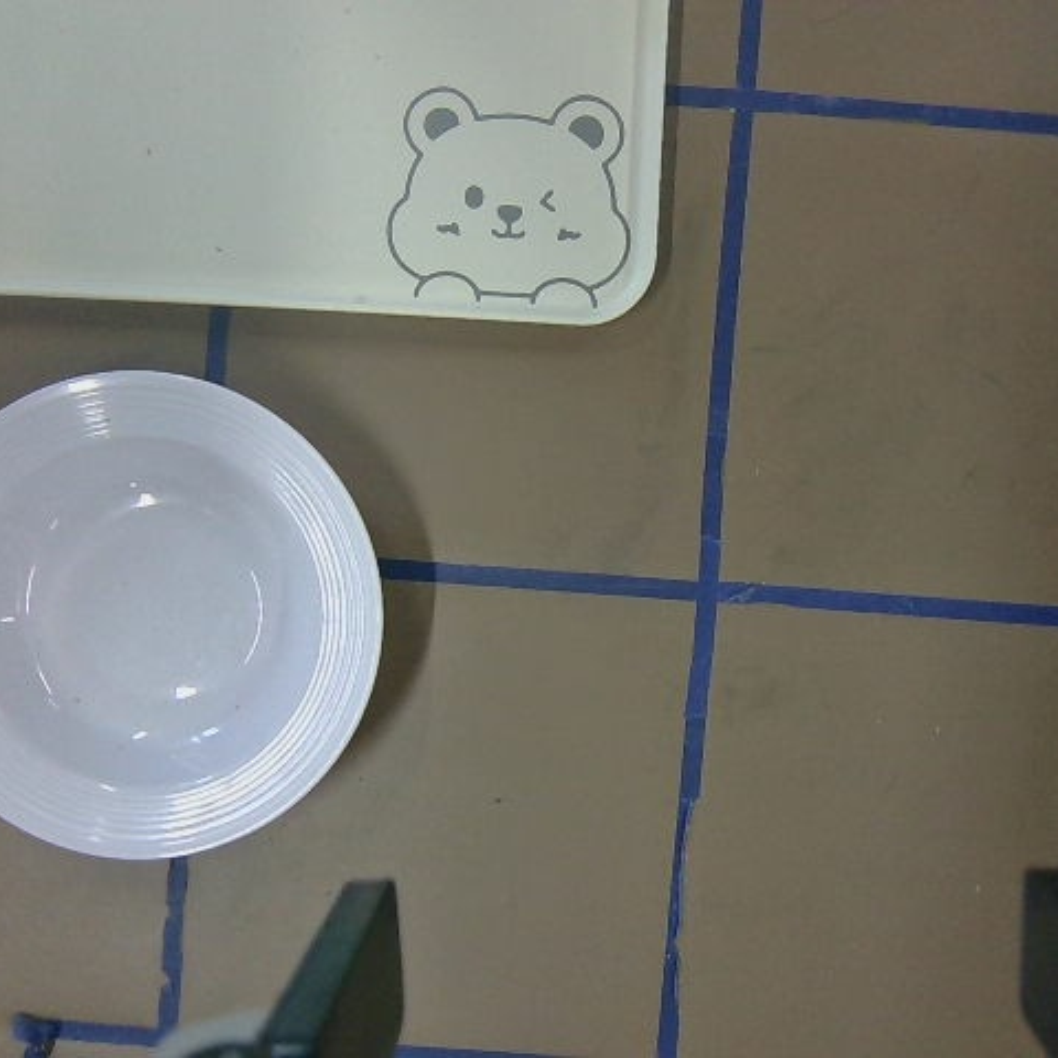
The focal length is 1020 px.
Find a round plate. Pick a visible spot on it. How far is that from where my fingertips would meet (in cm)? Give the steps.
Where the fingertips would meet: at (705, 905), depth: about 16.0 cm
Round plate: at (150, 605), depth: about 49.3 cm
Ahead = object depth - fingertip depth = 49.3 - 16.0 = 33.3 cm
Right of the fingertips: about -24.6 cm
Down from the fingertips: about -2.0 cm
Total distance = sqrt(ahead^2 + right^2 + down^2) = sqrt(33.3^2 + (-24.6)^2 + (-2.0)^2) = 41.4 cm
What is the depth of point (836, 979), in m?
0.506
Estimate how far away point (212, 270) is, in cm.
49.3
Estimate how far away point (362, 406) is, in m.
0.497
